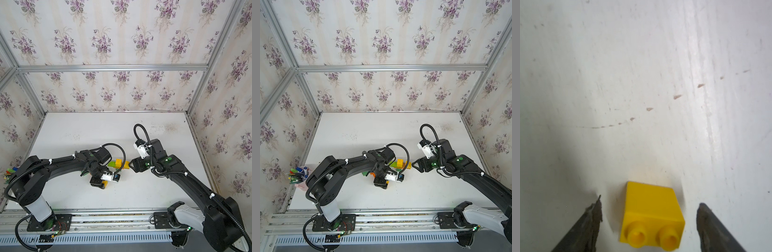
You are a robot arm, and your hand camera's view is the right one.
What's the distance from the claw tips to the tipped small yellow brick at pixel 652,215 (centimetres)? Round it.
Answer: roughly 2 centimetres
